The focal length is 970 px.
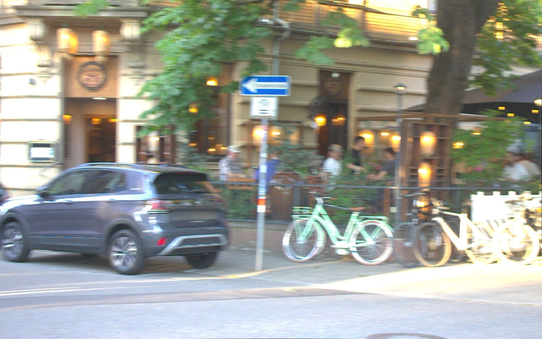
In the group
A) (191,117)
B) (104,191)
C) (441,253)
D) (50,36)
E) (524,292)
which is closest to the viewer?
(524,292)

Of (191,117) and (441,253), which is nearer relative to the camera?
(441,253)

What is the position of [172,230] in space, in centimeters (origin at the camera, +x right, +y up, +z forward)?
(-133, -88, 1337)

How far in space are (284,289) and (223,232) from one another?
1898 millimetres

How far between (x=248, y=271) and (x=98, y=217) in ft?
7.81

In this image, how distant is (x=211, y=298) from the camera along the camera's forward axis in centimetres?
1133

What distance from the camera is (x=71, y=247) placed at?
14.6 meters

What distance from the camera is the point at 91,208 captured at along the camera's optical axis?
561 inches

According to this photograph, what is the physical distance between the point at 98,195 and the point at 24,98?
282 inches

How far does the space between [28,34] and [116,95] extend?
7.48 feet

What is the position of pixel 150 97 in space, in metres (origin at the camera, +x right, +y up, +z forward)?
(-2.07, 1.18, 16.82)

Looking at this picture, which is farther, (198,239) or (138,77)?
(138,77)

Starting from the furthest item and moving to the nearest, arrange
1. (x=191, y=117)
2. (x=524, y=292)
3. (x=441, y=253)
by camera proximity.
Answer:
(x=191, y=117) > (x=441, y=253) > (x=524, y=292)

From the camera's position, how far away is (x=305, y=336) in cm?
878

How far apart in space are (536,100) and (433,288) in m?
8.13

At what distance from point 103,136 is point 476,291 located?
15633 mm

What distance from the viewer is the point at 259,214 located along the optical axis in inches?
674

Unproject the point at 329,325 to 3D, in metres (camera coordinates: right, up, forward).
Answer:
(0.59, -1.56, 9.51)

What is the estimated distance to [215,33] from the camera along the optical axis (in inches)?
590

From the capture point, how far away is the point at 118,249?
13.8 m

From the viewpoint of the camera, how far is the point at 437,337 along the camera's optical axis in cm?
906

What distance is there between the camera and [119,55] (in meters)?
20.4

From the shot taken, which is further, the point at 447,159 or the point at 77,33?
the point at 77,33
